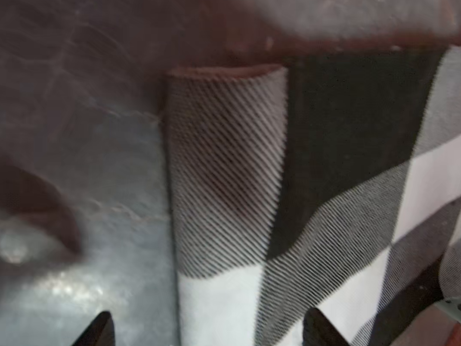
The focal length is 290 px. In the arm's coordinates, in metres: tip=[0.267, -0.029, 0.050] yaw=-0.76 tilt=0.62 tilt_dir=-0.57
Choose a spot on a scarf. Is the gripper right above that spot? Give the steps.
Scarf: pixel (246, 217)
Where the gripper would land: (159, 258)
Offset right in the picture: about 0.027 m
Offset up in the picture: about 0.021 m
Picture right, in the arm's axes = (cos(yaw), sin(yaw)) = (cos(-0.76), sin(-0.76)) = (0.725, -0.689)
Picture up, in the arm's axes = (-sin(yaw), cos(yaw)) = (0.689, 0.725)
Move = offset right * picture right + offset up * picture up = 0.027 * (0.725, -0.689) + 0.021 * (0.689, 0.725) = (0.034, -0.003) m
Goal = tip + move = (0.267, -0.029) + (0.034, -0.003) = (0.301, -0.032) m
Distance to move = sqrt(0.034^2 + (-0.003)^2) = 0.034 m
Lined up (within 0.02 m)? 0.034 >= 0.02, so no
